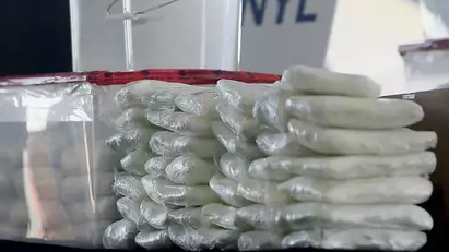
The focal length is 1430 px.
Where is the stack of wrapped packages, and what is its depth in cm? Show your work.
Pixel: (162, 164)
Edge pixels: (151, 247), (173, 83)
Size in the image = √((173 - 151)² + (247 - 83)²) = 165 px
True size ≈ 31.6 cm
Distance from the camera = focal length · true size / size in the image = 1430 · 31.6 / 165 = 273.9 cm
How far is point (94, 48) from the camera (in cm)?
317.6
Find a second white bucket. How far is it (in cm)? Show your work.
Pixel: (182, 9)
Edge pixels: (123, 4), (240, 12)
Size in the image = √((240 - 123)² + (12 - 4)²) = 117 px
True size ≈ 24.4 cm
Distance from the camera = focal length · true size / size in the image = 1430 · 24.4 / 117 = 298.2 cm
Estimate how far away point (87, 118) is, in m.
2.887
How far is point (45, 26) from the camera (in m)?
4.448
